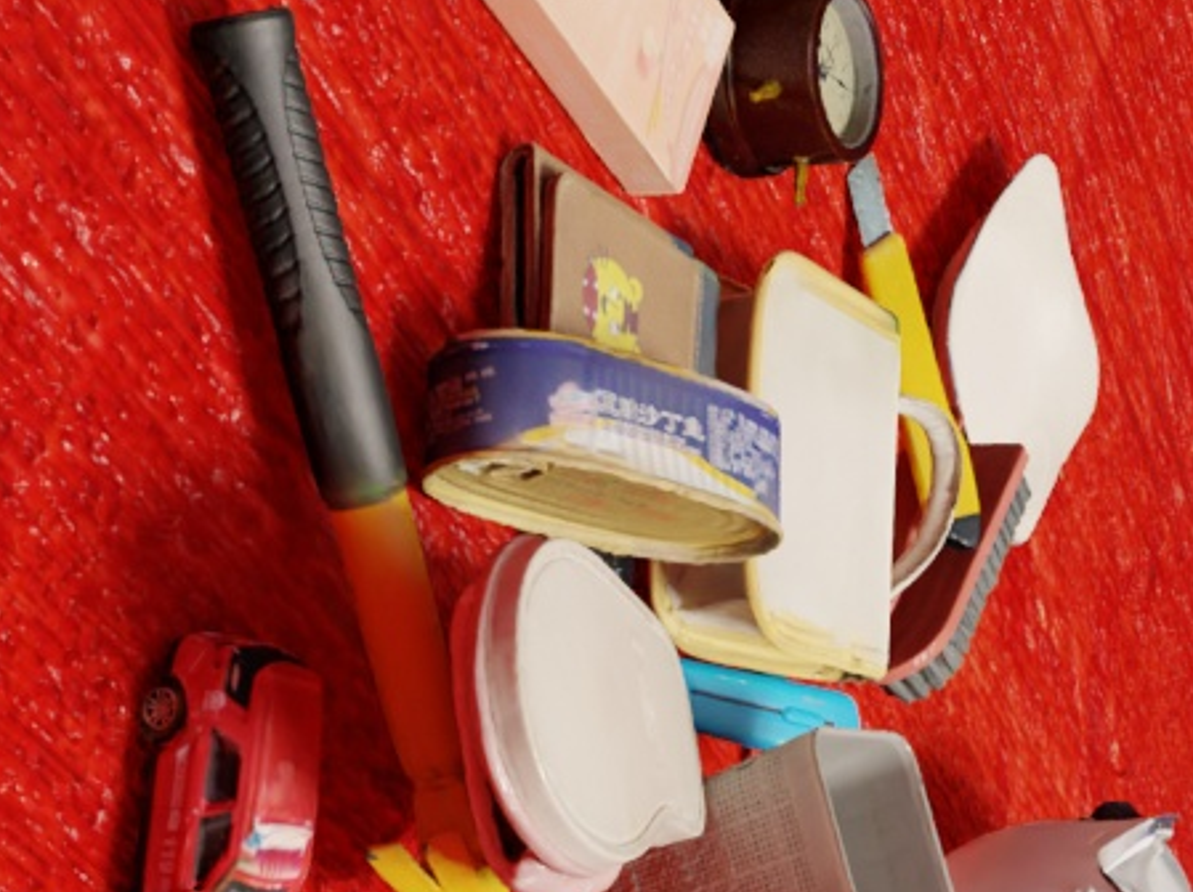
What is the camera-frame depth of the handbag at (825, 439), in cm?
102.9
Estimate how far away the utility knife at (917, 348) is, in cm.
112.7
